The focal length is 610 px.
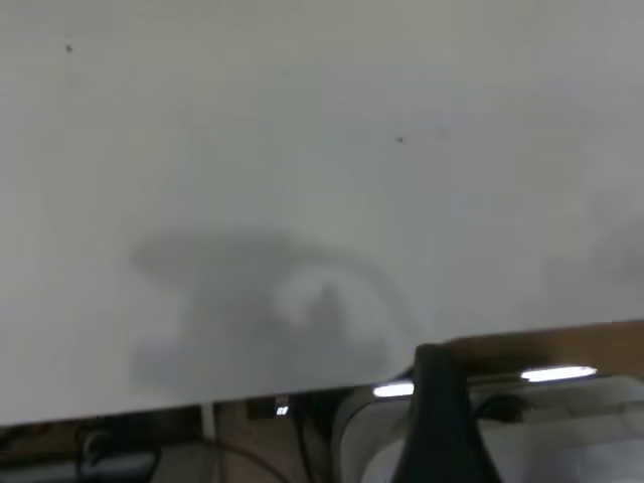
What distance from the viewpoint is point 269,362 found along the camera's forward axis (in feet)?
1.293

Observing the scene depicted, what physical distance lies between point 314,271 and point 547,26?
0.722 ft

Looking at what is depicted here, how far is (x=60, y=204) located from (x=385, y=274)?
20.5 cm

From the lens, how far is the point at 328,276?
396 millimetres

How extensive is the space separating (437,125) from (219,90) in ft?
0.459

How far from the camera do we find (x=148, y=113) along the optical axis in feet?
1.240

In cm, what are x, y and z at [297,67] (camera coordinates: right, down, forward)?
(-2.0, -11.4, 38.7)

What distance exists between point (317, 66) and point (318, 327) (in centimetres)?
16.6

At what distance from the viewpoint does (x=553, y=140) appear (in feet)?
1.346

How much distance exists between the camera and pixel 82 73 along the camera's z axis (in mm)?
372

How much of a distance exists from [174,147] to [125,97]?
0.041 m

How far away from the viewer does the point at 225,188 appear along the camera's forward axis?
386 millimetres

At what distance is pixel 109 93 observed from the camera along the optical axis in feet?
1.229

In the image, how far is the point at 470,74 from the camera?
0.401 m

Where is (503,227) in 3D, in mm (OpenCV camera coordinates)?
(116, -14, 410)

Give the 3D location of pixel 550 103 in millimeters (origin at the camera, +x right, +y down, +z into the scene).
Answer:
(146, -96, 409)

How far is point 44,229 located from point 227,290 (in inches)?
4.50

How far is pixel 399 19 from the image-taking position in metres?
0.393
